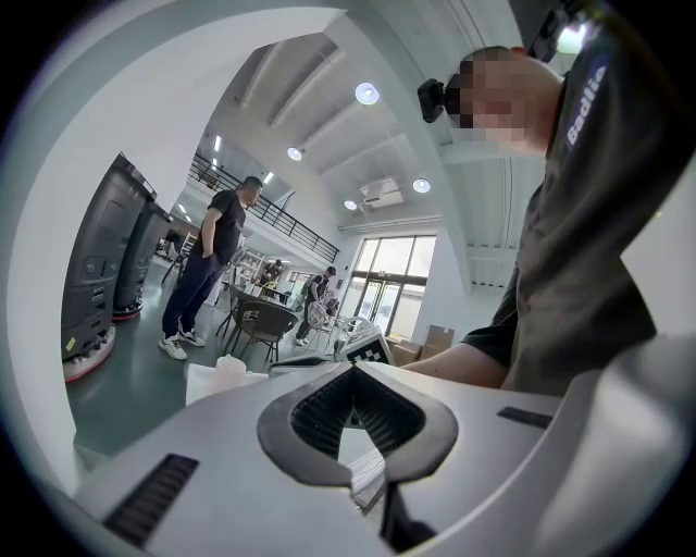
### checking depth order, pixel [286, 269] or pixel [473, 263] nearer the camera?
That's pixel [473, 263].

### checking depth order, pixel [406, 319] or pixel [289, 250] nearer the camera?
That's pixel [406, 319].

### Please report the distance between the lens and pixel [223, 163].
17.2 feet from the camera.

### So how far away from us is pixel [271, 144] in this picture?
Roughly 15.5 feet from the viewpoint.

### how far between pixel [406, 319] and pixel [271, 144]
Looks like 25.7 feet.

### How far apart, point to point, are pixel [289, 250] and pixel [473, 263]?
~18.2 feet

### depth from camera for pixel [412, 237]
About 19.1 feet from the camera.

